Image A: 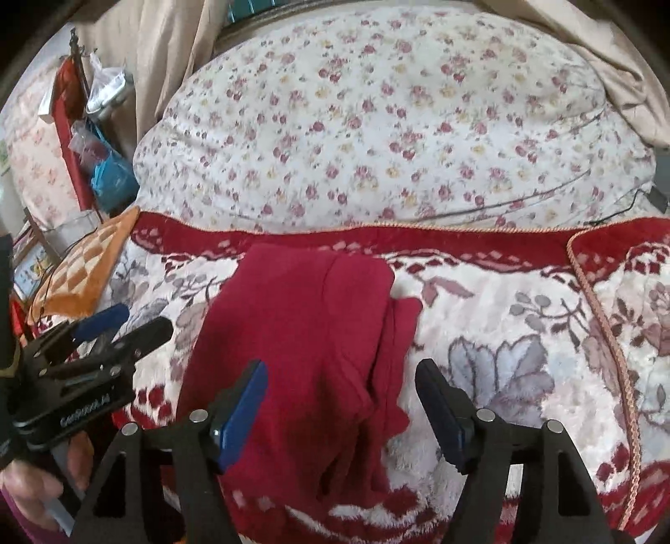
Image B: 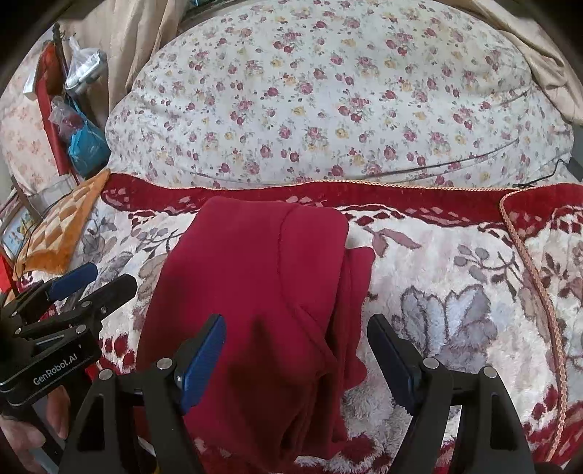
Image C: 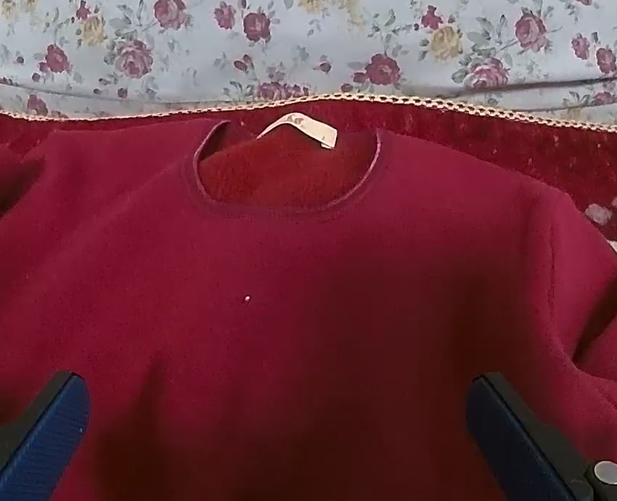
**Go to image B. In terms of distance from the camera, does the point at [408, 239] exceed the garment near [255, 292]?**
yes

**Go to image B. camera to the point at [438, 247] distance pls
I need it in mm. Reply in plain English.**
The point at [438, 247] lies at roughly 257 mm from the camera.

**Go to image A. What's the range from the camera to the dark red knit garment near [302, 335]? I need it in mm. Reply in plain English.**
The z-distance from the camera to the dark red knit garment near [302, 335] is 199 mm.

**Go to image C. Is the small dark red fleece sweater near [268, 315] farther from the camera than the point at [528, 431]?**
yes

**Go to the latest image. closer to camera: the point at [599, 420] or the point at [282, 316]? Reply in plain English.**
Weighing the point at [599, 420] against the point at [282, 316] for camera distance, the nearer is the point at [599, 420].

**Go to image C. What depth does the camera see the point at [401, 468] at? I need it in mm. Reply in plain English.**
The distance from the camera to the point at [401, 468] is 128 mm.

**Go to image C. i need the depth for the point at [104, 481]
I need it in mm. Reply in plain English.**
From where the picture was taken, the point at [104, 481] is about 123 mm away.

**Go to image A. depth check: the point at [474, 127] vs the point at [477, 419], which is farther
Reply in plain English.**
Ranking the point at [474, 127] and the point at [477, 419] by depth, the farther comes out as the point at [474, 127].

